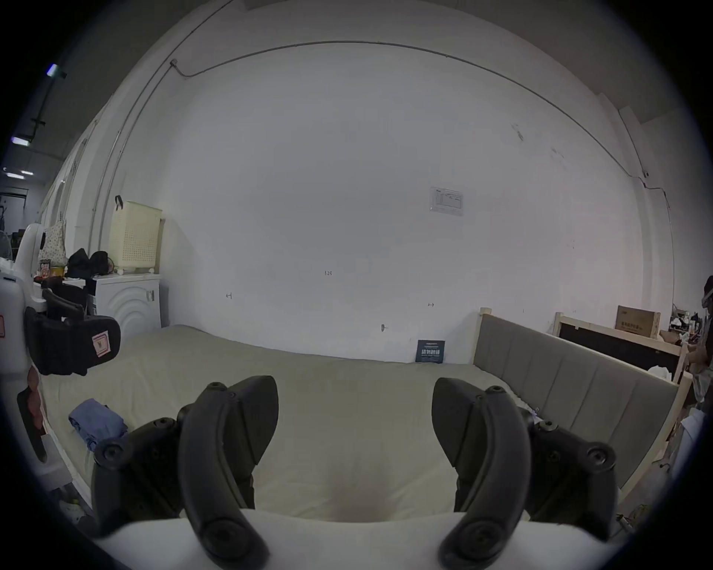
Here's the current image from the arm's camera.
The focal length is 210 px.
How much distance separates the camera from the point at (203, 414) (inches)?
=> Maybe 2.1 in.
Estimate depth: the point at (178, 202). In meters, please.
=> Roughly 1.162 m from the viewpoint.
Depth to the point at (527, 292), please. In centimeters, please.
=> Roughly 116.2 cm from the viewpoint.
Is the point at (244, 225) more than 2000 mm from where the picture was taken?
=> no
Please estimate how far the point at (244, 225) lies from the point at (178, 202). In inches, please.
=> 28.6 in or so.
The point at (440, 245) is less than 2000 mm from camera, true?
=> yes
